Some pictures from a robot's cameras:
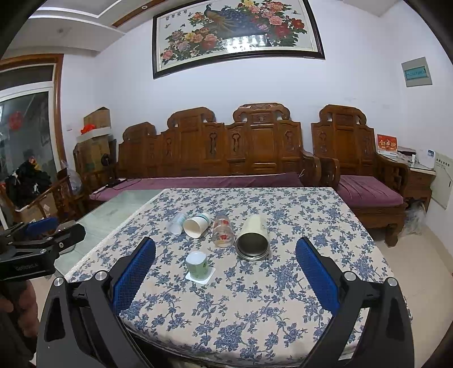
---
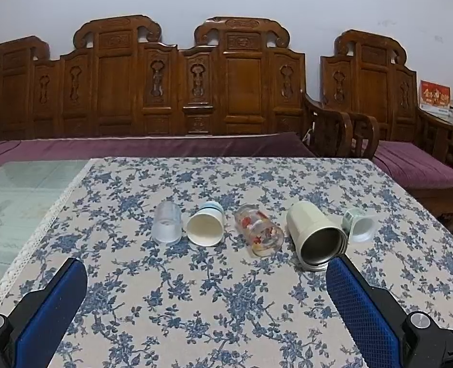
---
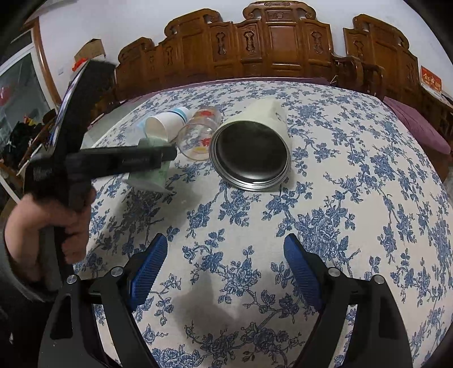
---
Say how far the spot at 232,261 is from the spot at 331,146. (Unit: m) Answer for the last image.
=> ~0.24 meters
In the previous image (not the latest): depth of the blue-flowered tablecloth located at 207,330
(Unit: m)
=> ~0.38 meters
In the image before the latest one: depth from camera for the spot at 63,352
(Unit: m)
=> ~0.31 meters
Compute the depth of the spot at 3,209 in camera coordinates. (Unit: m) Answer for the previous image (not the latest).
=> ~0.62 meters
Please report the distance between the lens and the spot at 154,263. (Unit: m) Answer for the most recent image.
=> ~0.09 meters
